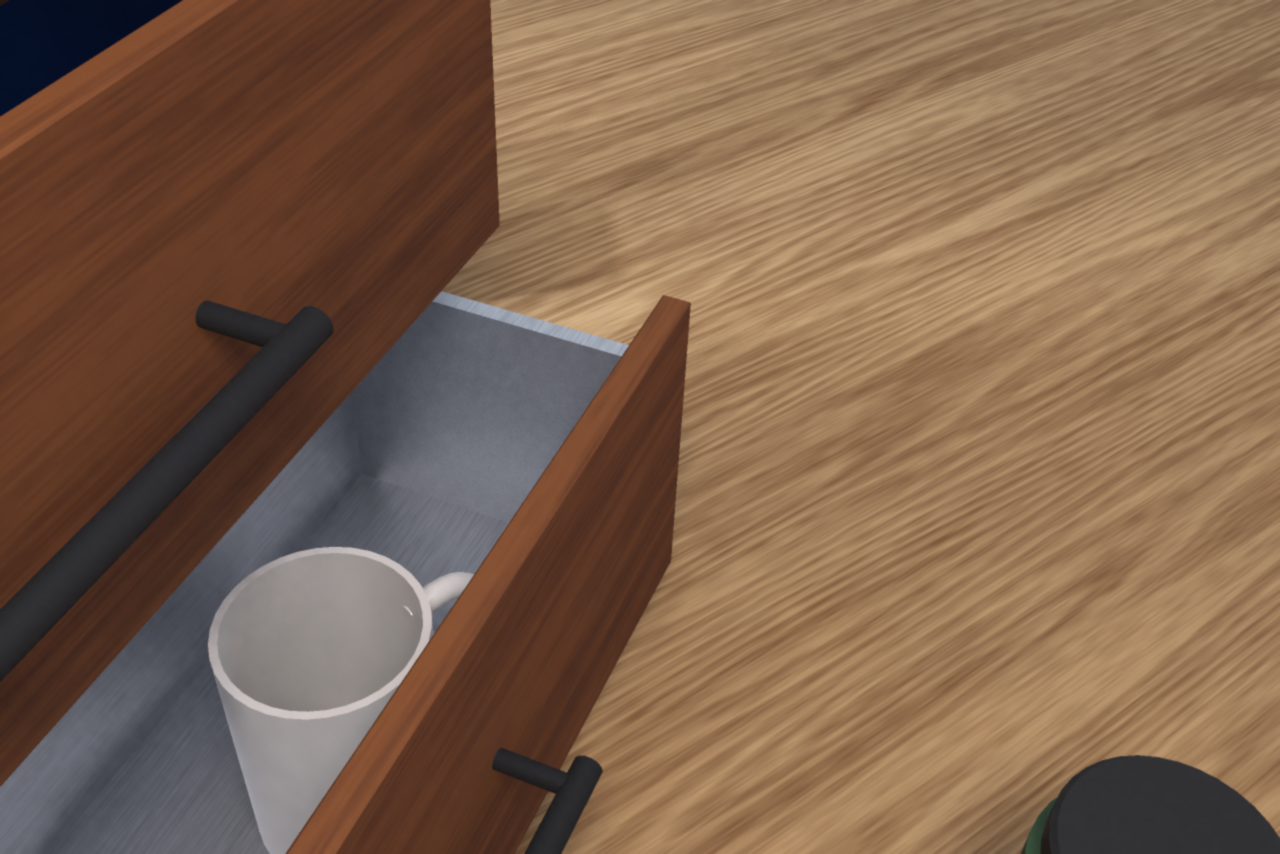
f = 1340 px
Operator: depth from camera for the surface at (591, 69)
(Unit: cm)
Robot: 101.4
Operator: How much distance lies between the mug at (314, 661) and the surface at (342, 693), point to point in cm?
Robot: 2.6
Operator: which is nearer, the surface at (902, 475) or the surface at (342, 693)
Robot: surface at (342, 693)
Operator: Could you estimate how far the mug at (314, 661) is from the camera in cm?
Robot: 52.5
Operator: Depth to the surface at (272, 789), please. (Unit: cm)
Robot: 46.9
Operator: What's the depth of the surface at (27, 41) in this frame in cm?
Robot: 49.8
Operator: Give the depth of the surface at (539, 644) relative to the camera. (Unit: cm)
Robot: 47.2
